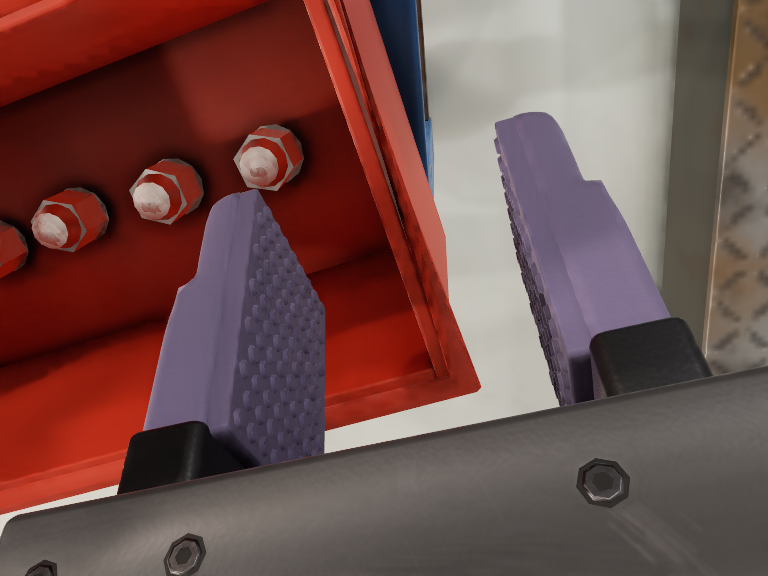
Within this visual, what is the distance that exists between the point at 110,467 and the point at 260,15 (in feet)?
0.532

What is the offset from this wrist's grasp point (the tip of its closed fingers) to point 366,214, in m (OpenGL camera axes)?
(-0.010, 0.017, -0.127)

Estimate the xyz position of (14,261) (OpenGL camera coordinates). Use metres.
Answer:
(-0.153, 0.011, -0.264)

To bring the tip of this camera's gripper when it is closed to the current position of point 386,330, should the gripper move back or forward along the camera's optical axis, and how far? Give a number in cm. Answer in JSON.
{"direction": "forward", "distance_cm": 5.5}

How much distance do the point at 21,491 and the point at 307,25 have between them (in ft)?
0.582

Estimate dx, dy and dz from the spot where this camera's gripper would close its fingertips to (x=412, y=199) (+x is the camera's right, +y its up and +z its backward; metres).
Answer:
(0.005, 0.013, -0.049)

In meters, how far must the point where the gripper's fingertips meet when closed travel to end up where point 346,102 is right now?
0.029

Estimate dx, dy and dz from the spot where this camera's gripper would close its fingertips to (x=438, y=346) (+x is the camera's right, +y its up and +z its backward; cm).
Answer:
(1.0, -2.6, -2.3)

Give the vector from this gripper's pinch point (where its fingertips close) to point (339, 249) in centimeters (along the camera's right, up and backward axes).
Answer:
(-2.1, 0.3, -13.3)

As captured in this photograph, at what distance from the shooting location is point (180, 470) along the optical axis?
0.265ft

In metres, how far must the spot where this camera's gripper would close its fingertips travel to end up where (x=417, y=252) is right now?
0.016

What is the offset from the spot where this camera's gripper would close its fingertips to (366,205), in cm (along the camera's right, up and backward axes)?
(-1.0, 2.1, -12.5)

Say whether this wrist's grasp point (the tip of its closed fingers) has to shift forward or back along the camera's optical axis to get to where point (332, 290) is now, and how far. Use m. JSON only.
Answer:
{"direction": "forward", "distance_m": 0.106}

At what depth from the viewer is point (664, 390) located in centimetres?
6.4

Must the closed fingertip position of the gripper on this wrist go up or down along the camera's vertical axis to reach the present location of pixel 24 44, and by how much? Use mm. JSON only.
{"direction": "up", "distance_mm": 46}

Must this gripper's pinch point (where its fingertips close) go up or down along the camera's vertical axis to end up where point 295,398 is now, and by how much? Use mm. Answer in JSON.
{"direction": "down", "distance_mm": 32}

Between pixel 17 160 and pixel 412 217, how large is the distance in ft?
0.648

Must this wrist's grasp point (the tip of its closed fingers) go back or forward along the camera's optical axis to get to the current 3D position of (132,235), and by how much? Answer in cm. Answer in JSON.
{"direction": "forward", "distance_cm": 13.8}

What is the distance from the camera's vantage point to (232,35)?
23.6 cm

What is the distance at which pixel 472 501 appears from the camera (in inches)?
2.45
